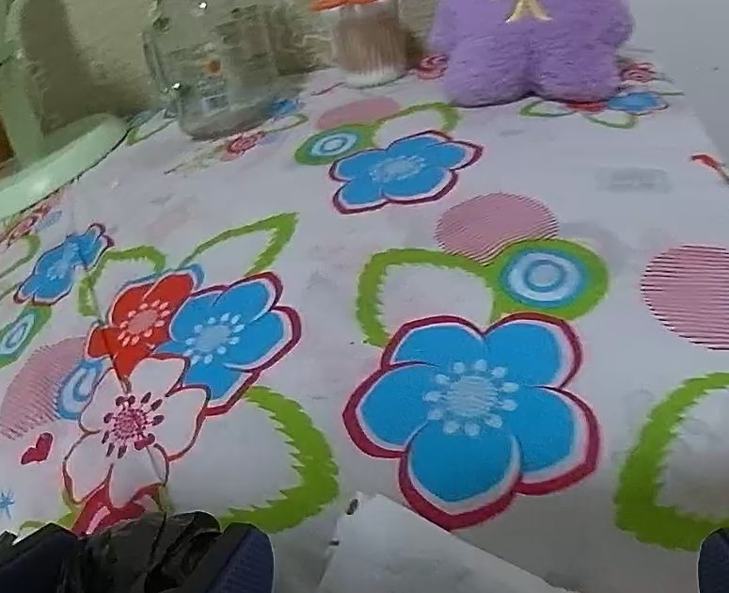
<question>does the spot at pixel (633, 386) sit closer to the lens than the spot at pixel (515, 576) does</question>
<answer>No.</answer>
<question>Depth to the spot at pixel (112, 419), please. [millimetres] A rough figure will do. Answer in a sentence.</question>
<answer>Relative to the camera, the spot at pixel (112, 419) sits at a depth of 215 millimetres.</answer>
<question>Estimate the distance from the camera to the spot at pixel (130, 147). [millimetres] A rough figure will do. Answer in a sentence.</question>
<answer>From where the picture was taken, the spot at pixel (130, 147) is about 502 millimetres away.</answer>
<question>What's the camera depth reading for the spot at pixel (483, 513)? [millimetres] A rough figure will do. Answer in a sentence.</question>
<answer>In this image, the depth of the spot at pixel (483, 513) is roughly 148 millimetres.</answer>
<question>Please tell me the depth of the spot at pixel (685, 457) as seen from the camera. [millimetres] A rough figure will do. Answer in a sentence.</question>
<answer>The spot at pixel (685, 457) lies at roughly 143 millimetres from the camera.</answer>
